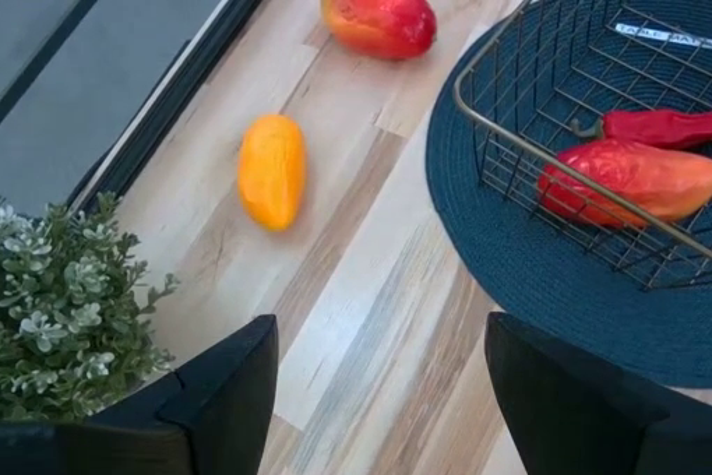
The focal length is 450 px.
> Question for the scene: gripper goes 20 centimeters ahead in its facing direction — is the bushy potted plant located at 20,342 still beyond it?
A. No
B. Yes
A.
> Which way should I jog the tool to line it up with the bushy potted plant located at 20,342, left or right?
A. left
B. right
A.
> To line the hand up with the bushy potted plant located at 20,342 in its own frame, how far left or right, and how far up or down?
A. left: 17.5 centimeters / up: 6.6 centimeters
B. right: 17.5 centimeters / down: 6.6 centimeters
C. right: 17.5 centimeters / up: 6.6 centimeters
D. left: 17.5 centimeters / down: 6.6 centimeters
D.
